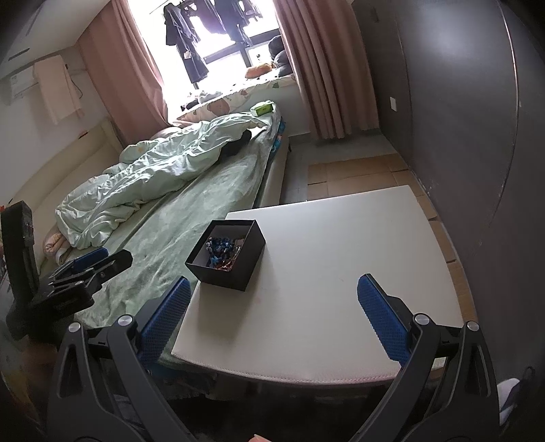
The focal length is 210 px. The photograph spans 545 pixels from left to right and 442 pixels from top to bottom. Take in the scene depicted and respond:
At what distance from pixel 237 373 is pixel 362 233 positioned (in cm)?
30.4

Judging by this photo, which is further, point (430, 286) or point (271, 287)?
point (271, 287)

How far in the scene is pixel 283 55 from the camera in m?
1.356

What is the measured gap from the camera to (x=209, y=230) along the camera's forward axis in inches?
16.22

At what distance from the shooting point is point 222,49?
6.488 ft

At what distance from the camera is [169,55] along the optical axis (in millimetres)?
1737

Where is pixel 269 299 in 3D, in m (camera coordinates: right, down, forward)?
(-0.007, 0.128, 0.313)

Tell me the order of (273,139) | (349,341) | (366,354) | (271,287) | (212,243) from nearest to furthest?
(366,354) < (349,341) < (271,287) < (212,243) < (273,139)

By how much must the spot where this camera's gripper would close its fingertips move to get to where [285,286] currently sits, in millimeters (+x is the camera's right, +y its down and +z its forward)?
(18, 72, 194)

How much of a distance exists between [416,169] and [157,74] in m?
2.287

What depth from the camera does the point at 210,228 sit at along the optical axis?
41.6 cm

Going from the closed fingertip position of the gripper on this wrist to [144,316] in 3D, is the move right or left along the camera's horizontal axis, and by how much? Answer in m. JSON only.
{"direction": "left", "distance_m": 0.058}

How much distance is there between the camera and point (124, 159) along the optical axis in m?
1.330

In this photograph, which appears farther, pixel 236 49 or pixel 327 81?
pixel 236 49

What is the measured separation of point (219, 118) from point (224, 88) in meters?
1.343

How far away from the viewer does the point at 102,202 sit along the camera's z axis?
835mm

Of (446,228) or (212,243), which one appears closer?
(212,243)

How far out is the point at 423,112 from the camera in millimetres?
713

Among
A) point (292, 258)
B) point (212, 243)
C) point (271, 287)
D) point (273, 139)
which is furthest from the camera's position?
point (273, 139)

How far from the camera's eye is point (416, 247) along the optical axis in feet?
0.925

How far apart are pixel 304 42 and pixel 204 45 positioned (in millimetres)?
1730

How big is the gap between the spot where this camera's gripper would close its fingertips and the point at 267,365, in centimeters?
18.8

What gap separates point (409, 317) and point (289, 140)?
6.286ft

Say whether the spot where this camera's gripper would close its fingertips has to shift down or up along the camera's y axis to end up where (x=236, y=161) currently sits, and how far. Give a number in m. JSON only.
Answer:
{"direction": "up", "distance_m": 0.267}

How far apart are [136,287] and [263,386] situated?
19.83 inches

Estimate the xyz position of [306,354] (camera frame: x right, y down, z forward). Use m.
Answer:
(0.042, 0.176, 0.228)

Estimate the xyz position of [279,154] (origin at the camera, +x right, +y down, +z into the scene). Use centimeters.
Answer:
(4.0, -40.0, 127.5)
